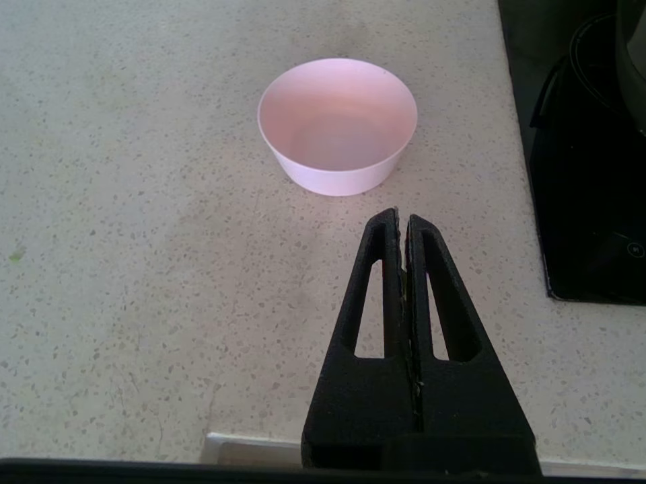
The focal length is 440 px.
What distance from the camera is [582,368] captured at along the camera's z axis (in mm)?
275

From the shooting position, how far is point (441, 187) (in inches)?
14.08

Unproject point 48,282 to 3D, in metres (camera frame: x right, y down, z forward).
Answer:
(-0.199, 0.030, 0.332)

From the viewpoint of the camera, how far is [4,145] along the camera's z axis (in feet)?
1.337

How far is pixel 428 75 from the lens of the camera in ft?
1.425

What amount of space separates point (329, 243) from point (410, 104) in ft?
0.421

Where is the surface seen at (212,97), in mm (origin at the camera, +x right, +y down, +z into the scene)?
(-104, -139, 428)

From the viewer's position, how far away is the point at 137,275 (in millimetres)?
330

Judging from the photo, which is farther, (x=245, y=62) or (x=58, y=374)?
(x=245, y=62)

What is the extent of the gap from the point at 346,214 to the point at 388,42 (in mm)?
230

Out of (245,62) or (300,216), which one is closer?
(300,216)

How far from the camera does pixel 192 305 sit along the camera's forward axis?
12.42 inches

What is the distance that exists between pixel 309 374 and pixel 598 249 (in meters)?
0.231

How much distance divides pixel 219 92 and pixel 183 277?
0.200 m

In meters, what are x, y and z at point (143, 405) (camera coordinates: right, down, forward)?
(-0.113, 0.103, 0.283)

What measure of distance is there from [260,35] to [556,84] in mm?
311

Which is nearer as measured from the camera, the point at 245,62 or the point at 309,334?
the point at 309,334

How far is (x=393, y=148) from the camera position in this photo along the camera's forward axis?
1.173ft

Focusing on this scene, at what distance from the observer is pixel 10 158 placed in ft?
1.309

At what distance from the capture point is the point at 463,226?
33.6 cm

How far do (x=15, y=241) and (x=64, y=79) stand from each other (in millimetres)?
190
